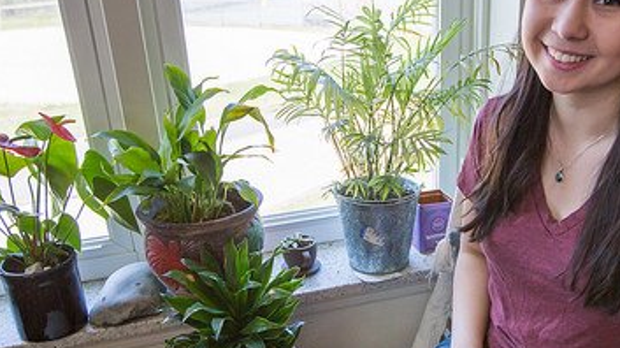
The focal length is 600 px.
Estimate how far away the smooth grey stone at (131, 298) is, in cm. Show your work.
Endpoints: (88, 313), (165, 288)
Real span: about 17.3 cm
Apparent span = sqrt((165 - 88)^2 + (313 - 288)^2) = 81 px
Depth = focal length * real span / apparent span = 600 * 17.3 / 81 = 128.1 cm
